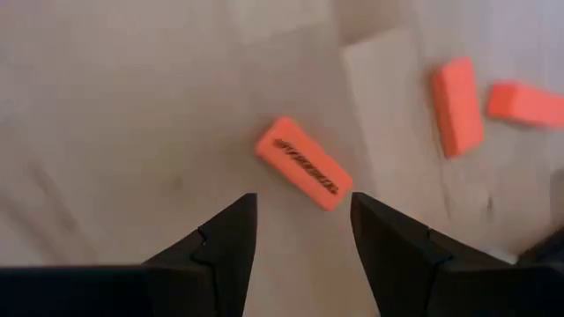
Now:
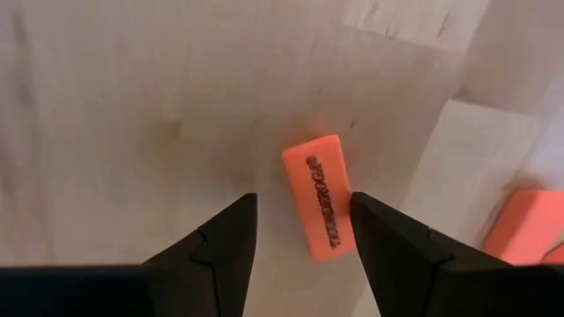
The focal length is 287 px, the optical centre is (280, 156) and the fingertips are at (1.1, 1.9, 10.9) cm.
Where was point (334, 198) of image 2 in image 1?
[314, 159]
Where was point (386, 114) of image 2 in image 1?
[308, 84]
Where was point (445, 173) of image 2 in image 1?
[378, 98]
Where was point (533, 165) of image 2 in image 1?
[428, 53]
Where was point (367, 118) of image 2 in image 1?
[298, 94]
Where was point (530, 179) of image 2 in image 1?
[432, 62]
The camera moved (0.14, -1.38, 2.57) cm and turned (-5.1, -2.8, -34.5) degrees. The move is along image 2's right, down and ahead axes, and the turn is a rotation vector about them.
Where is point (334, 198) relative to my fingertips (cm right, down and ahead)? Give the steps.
Match in image 1: (314, 159)
Lens distortion: small
With the camera's turn undone = (314, 159) rotated by (5.1, 2.8, 34.5) degrees = (327, 158)
Disparity in y = 158 − 198 = -40 px
Pixels from centre = 158 − 156 = 2 px
Depth = (focal length × move down − pixels from centre × move ahead) / disparity = (287 × (-1.38) − 2 × 2.57) / (-40) = (-396.06 − 5.14) / (-40) = -401.2 / (-40) = 10.0 cm
Right of the camera = (x − centre x) × depth / focal length = (334 − 280) × 10.0 / 287 = 1.9 cm
Down from the camera = (y − centre y) × depth / focal length = (198 − 156) × 10.0 / 287 = 1.5 cm
Offset = (right, down, depth) − fingertips = (1.9, 1.5, 10.0) − (1.1, 1.9, 10.9) = (0.8, -0.4, -0.9) cm
Between the fingers? yes
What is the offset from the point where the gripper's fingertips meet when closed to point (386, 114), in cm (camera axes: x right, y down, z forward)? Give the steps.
Match in image 1: (308, 84)
Lens distortion: small
With the camera's turn undone = (308, 84) rotated by (5.1, 2.8, 34.5) degrees = (367, 91)
Disparity in y = 91 − 114 = -23 px
Pixels from centre = 91 − 156 = -65 px
Depth = (focal length × move down − pixels from centre × move ahead) / disparity = (287 × (-1.38) − (-65) × 2.57) / (-23) = (-396.06 − (-167.05)) / (-23) = -229.01 / (-23) = 10.0 cm
Right of the camera = (x − centre x) × depth / focal length = (386 − 280) × 10.0 / 287 = 3.7 cm
Down from the camera = (y − centre y) × depth / focal length = (114 − 156) × 10.0 / 287 = -1.5 cm
Offset = (right, down, depth) − fingertips = (3.7, -1.5, 10.0) − (1.1, 1.9, 10.9) = (2.6, -3.4, -0.9) cm
Between the fingers? no
